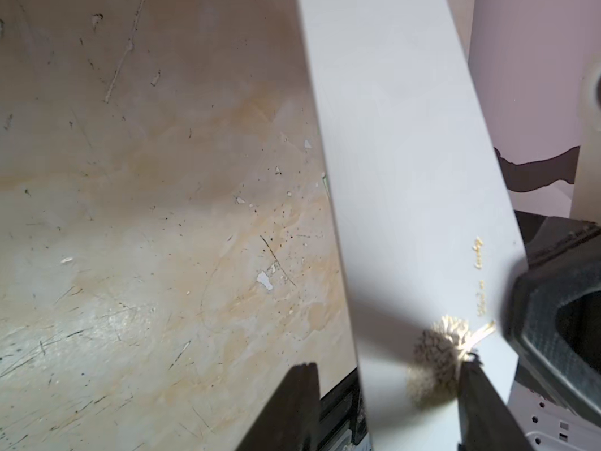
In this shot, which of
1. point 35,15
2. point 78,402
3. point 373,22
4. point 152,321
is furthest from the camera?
point 152,321

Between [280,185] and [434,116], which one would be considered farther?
[280,185]

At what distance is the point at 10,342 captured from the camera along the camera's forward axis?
7.55 inches

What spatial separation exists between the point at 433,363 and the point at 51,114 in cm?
17.9

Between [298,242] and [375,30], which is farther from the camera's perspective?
[298,242]

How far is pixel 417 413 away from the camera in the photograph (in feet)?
0.295

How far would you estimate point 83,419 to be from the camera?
0.736ft

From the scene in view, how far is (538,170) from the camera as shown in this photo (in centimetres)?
65.5

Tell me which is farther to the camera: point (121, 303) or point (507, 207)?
point (121, 303)

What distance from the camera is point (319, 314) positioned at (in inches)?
14.94

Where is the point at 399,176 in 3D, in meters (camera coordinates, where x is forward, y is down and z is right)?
(0.072, -0.009, 0.020)

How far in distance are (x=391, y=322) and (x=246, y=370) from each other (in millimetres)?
249

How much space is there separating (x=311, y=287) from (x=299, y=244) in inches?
1.89

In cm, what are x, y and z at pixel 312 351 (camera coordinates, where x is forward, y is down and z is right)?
(38.2, 10.9, 1.6)

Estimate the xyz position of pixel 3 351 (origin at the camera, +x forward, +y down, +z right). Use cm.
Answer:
(19.1, 4.5, -11.7)

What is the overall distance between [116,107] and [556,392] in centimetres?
21.3

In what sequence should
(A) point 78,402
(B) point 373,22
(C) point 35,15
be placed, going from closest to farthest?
(B) point 373,22
(C) point 35,15
(A) point 78,402

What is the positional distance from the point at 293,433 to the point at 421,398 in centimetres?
3.0

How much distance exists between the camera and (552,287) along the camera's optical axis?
9.8 cm

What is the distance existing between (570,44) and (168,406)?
2.549 ft

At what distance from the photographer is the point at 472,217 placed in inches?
3.26

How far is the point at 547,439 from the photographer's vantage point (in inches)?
15.32

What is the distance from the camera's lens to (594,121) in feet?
0.461
